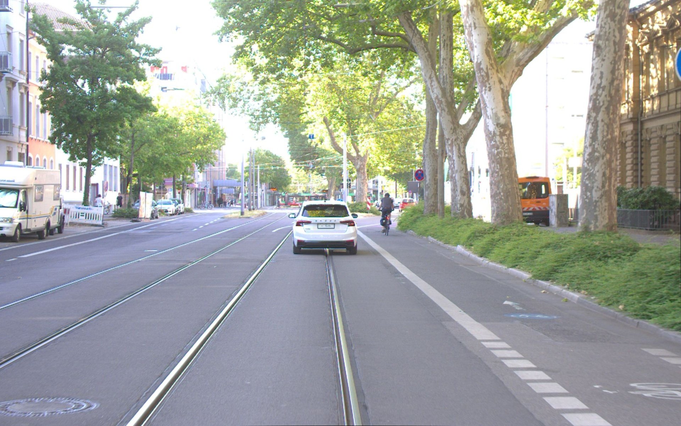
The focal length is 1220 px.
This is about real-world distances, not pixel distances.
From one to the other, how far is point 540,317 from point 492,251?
46.3 feet

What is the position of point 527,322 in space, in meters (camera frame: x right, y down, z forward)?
(2.42, 1.44, 15.47)

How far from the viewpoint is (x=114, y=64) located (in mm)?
67674

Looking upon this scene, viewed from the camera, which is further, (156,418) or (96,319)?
(96,319)

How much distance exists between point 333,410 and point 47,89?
70.8 meters

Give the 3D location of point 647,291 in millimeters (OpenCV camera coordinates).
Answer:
(3893, 1035, 15289)

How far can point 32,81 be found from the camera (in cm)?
7193

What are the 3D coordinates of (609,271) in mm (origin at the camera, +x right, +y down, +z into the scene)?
(4224, 971, 18949)

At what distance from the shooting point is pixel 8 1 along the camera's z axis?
215 ft

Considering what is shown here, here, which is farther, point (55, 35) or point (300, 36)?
point (55, 35)

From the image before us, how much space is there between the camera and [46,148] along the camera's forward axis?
76313mm

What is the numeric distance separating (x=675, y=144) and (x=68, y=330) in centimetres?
4592

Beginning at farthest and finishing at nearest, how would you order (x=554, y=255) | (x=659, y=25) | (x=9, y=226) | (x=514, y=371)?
(x=659, y=25), (x=9, y=226), (x=554, y=255), (x=514, y=371)

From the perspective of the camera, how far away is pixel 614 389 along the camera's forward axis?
9.76 meters

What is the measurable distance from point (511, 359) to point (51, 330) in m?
5.37

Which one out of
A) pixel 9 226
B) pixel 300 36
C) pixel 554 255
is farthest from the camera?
pixel 300 36

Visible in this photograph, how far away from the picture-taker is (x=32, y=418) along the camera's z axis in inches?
330

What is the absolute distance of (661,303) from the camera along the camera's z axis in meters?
14.8

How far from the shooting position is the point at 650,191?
1949 inches

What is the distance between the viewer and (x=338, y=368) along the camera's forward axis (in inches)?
430

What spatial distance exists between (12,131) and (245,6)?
16697 mm

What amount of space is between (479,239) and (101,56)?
137 ft
